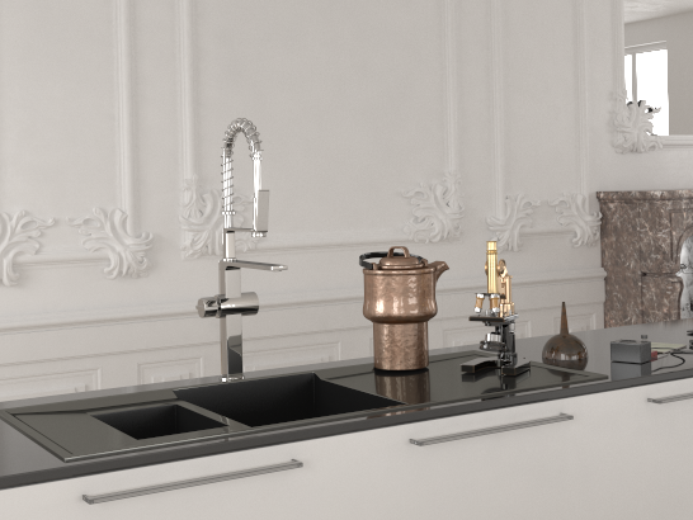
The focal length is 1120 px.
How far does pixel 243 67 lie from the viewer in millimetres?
5094

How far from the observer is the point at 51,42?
183 inches

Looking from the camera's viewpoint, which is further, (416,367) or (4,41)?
(4,41)

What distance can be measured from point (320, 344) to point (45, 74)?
69.5 inches

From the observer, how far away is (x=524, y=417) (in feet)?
7.37

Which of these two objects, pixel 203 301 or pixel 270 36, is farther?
pixel 270 36

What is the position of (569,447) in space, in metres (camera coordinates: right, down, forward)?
(0.46, 0.38, 2.31)

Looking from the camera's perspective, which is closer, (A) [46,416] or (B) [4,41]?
(A) [46,416]

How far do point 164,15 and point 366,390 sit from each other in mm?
2959

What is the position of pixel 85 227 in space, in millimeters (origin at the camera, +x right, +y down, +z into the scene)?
(-1093, -139, 4765)

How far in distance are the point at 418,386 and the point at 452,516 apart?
33 centimetres

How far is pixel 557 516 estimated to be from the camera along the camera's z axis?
7.54 ft

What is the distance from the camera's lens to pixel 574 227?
6090 millimetres

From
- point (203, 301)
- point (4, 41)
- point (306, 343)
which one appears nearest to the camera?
point (203, 301)

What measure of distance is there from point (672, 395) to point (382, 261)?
0.71m

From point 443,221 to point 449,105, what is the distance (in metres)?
0.59

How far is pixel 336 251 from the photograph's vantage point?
212 inches

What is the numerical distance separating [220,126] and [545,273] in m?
2.01

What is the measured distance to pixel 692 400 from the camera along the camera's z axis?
248 centimetres

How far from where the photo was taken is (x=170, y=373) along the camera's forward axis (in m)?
5.00

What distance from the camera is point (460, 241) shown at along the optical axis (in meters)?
5.74

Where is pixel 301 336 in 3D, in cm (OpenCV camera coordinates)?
(-21, 36, 530)

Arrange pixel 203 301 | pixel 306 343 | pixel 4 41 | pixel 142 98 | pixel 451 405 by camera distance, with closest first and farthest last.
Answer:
pixel 451 405 → pixel 203 301 → pixel 4 41 → pixel 142 98 → pixel 306 343
